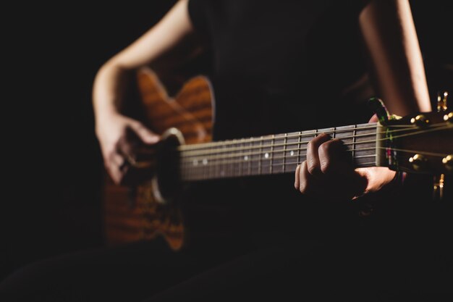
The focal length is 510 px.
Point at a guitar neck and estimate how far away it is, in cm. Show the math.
Pixel: (271, 153)
Edge pixels: (180, 165), (377, 139)
Size in the image = √((377 − 180)² + (165 − 139)²) = 199 px
Real size ≈ 28.3 cm
Depth = focal length × real size / size in the image = 510 × 28.3 / 199 = 72.5 cm
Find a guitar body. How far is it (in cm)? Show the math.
Pixel: (142, 199)
Edge pixels: (132, 241), (191, 79)
Size in the image = √((191 − 132)² + (241 − 79)²) = 172 px
Real size ≈ 36.1 cm
Depth = focal length × real size / size in the image = 510 × 36.1 / 172 = 107.0 cm
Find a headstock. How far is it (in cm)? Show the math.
Pixel: (421, 144)
Edge pixels: (433, 198), (439, 93)
Size in the image = √((439 − 433)² + (198 − 93)²) = 105 px
Real size ≈ 11.5 cm
Depth = focal length × real size / size in the image = 510 × 11.5 / 105 = 55.9 cm
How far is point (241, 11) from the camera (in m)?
0.974
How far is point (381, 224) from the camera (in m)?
0.714
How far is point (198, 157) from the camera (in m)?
0.885
